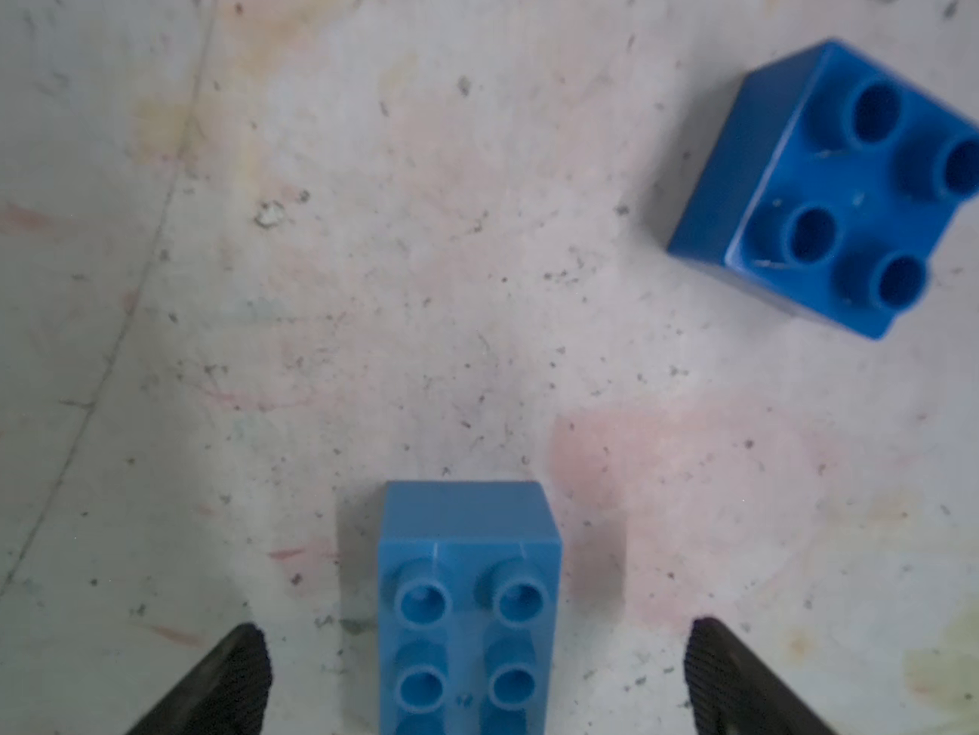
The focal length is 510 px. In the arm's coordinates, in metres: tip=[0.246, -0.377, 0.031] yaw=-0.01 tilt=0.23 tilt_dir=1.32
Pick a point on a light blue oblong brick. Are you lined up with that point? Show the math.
Light blue oblong brick: pixel (469, 668)
Going straight down, the gripper lands at: (478, 652)
Offset right in the picture ≈ -0.002 m
Offset up in the picture ≈ 0.000 m
Picture right, in the arm's axes = (cos(yaw), sin(yaw)) = (cos(-0.01), sin(-0.01)) = (1.000, -0.010)
Picture up, in the arm's axes = (-sin(yaw), cos(yaw)) = (0.010, 1.000)
Move = offset right · picture right + offset up · picture up = -0.002 · (1.000, -0.010) + 0.000 · (0.010, 1.000) = (-0.002, 0.000) m
New position = tip + move = (0.246, -0.377) + (-0.002, 0.000) = (0.244, -0.377) m
Length of the move = √((-0.002)² + 0.000²) = 0.002 m
Lined up (within 0.02 m)? 0.002 < 0.02, so yes
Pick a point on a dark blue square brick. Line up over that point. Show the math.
Dark blue square brick: pixel (838, 189)
Going straight down, the gripper lands at: (478, 652)
Offset right in the picture ≈ 0.054 m
Offset up in the picture ≈ 0.077 m
Picture right, in the arm's axes = (cos(yaw), sin(yaw)) = (cos(-0.01), sin(-0.01)) = (1.000, -0.010)
Picture up, in the arm's axes = (-sin(yaw), cos(yaw)) = (0.010, 1.000)
Move = offset right · picture right + offset up · picture up = 0.054 · (1.000, -0.010) + 0.077 · (0.010, 1.000) = (0.055, 0.076) m
New position = tip + move = (0.246, -0.377) + (0.055, 0.076) = (0.301, -0.301) m
Length of the move = √(0.055² + 0.076²) = 0.094 m
Lined up to begin with (within 0.02 m)? 0.094 ≥ 0.02, so no
